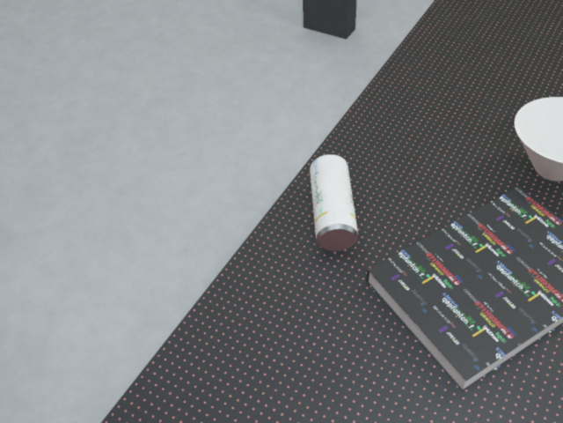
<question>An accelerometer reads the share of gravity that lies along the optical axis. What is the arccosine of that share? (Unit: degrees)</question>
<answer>Roughly 42°</answer>
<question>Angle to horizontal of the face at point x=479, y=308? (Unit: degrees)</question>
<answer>Roughly 0°</answer>
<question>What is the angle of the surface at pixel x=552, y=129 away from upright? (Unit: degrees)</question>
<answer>Roughly 31°</answer>
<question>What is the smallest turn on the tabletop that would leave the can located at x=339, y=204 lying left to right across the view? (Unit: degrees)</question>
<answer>Roughly 88°</answer>
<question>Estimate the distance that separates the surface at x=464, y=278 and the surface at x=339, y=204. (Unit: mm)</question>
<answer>Roughly 175 millimetres</answer>
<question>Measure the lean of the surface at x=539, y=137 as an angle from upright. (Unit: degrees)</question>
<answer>Roughly 31°</answer>
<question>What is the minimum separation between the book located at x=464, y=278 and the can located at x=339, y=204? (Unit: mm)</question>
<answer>Roughly 45 millimetres</answer>
